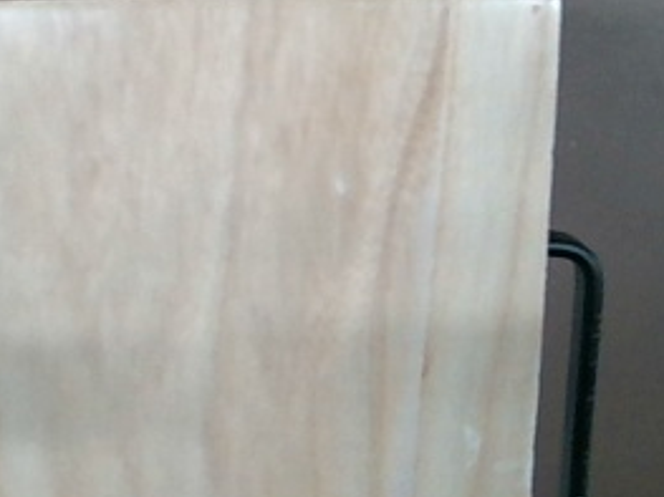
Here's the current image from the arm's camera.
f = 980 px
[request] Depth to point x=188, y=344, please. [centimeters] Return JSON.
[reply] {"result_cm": 30.3}
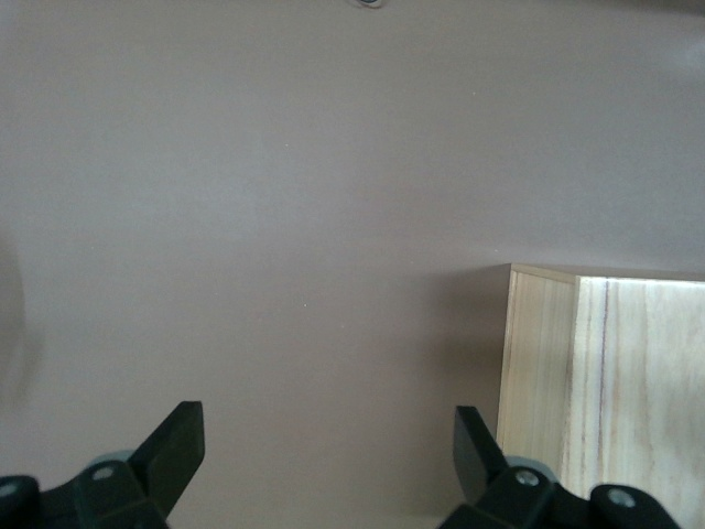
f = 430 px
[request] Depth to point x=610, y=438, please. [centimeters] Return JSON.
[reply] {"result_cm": 44.5}
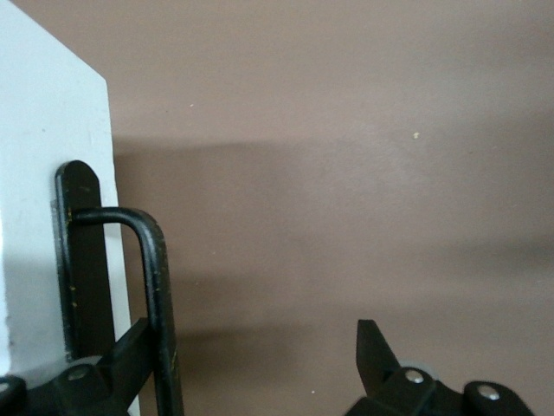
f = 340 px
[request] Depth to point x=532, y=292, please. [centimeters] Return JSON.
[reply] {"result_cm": 28.7}
